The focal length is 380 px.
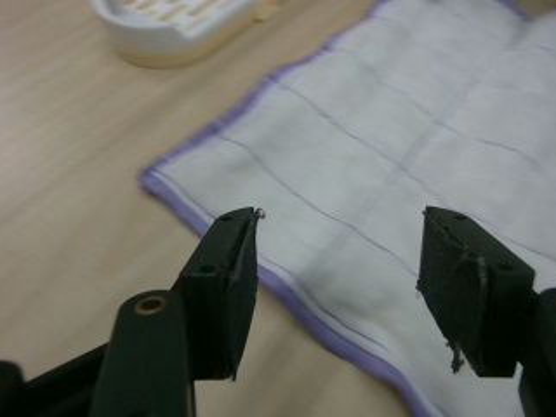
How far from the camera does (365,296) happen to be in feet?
0.492

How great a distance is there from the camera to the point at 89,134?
19.4 centimetres

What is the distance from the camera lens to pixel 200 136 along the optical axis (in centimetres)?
19.2

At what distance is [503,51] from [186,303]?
0.250 metres

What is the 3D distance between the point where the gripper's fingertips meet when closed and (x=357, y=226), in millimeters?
56

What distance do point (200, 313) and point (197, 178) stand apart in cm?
11.6

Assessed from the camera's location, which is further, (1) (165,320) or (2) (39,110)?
(2) (39,110)

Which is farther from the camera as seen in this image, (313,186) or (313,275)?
(313,186)

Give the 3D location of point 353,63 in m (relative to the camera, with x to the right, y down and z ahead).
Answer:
(0.045, -0.085, 0.219)

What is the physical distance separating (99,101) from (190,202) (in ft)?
0.269

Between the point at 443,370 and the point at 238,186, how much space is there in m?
0.114

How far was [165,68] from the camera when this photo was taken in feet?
0.712

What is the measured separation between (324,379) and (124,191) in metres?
0.118

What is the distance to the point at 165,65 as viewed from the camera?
21.5 centimetres

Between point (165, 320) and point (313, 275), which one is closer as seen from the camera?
point (165, 320)

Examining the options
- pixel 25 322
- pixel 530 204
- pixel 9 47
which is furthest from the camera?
pixel 9 47

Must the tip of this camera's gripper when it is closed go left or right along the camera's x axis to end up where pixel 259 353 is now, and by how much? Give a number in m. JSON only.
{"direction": "left", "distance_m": 0.026}

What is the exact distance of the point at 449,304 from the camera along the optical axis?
0.084 meters

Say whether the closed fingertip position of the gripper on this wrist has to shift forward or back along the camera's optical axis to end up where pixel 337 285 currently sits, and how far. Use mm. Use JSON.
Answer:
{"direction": "forward", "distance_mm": 40}

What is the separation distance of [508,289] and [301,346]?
0.090 meters

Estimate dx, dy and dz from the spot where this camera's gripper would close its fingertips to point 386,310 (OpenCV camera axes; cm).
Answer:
(2.4, 3.3, 3.5)

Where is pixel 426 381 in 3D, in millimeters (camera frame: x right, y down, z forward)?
(55, 64, 133)

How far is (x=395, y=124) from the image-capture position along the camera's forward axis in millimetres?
195

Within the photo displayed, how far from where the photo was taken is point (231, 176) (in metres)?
0.180

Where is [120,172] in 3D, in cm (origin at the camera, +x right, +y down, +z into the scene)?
(-7.3, -1.7, 18.2)

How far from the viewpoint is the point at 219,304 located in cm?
7.0

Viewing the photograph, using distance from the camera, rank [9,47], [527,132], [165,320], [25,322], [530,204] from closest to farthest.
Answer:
[165,320]
[25,322]
[530,204]
[527,132]
[9,47]
